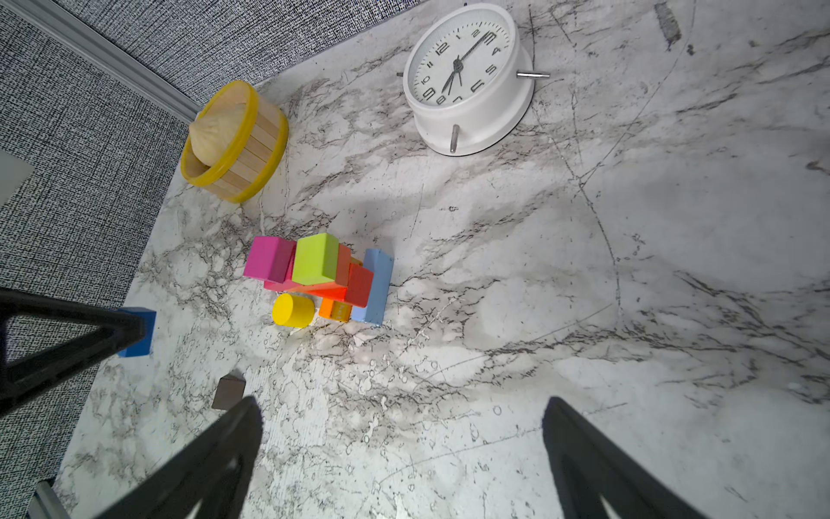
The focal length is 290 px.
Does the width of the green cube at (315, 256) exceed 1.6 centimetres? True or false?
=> true
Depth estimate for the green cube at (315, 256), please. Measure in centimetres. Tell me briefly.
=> From the lens, the green cube at (315, 256) is about 20.5 centimetres away.
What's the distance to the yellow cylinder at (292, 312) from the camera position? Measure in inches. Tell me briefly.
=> The depth of the yellow cylinder at (292, 312) is 11.2 inches.
